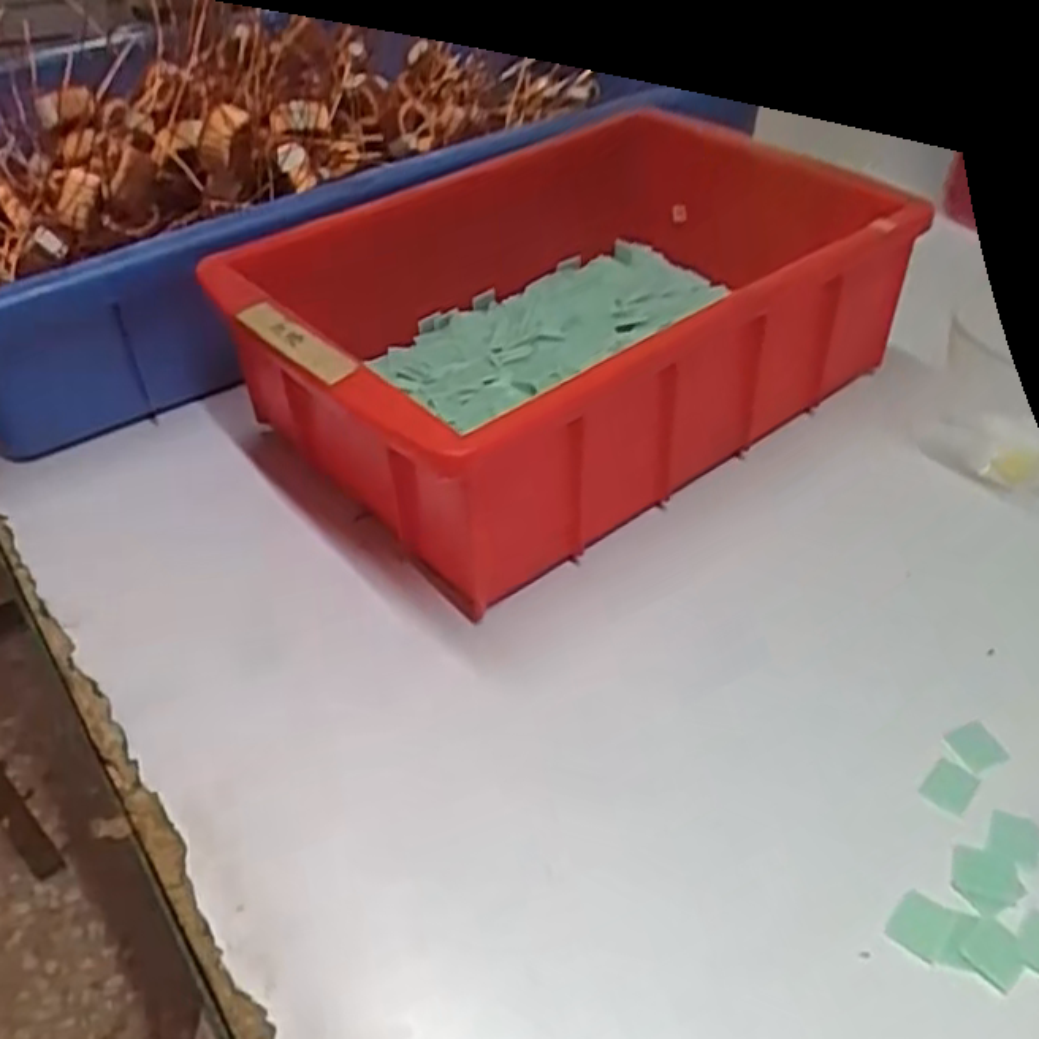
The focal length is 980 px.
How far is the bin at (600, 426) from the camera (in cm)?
31.5
